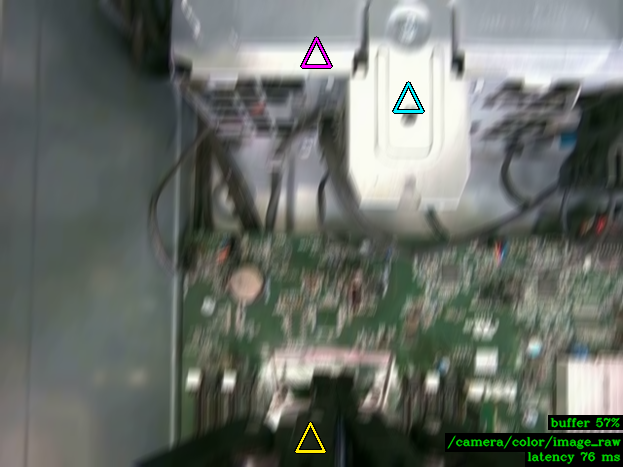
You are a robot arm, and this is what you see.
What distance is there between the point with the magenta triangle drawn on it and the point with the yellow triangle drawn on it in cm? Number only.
13.9

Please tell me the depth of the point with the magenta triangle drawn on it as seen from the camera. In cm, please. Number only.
15.6

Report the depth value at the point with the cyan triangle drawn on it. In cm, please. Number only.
15.4

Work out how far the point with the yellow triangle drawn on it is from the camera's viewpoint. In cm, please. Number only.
9.5

